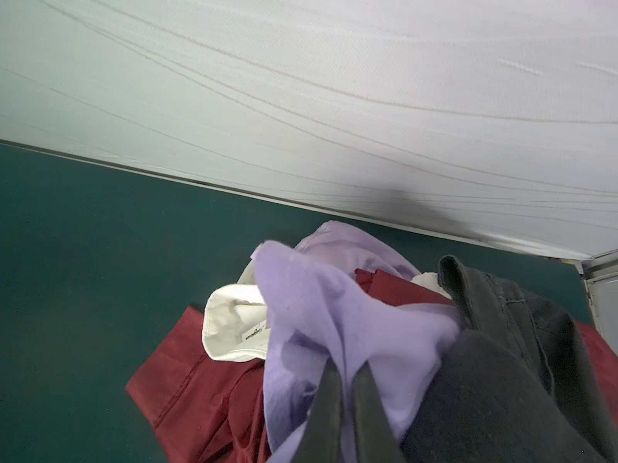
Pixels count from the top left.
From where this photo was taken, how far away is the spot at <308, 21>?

About 19.1 cm from the camera.

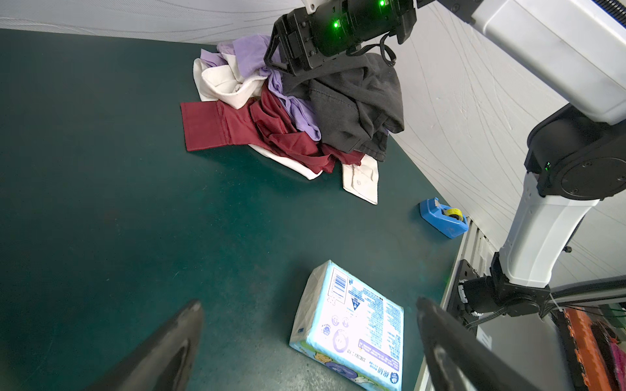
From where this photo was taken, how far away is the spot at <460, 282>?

About 51.5 cm from the camera.

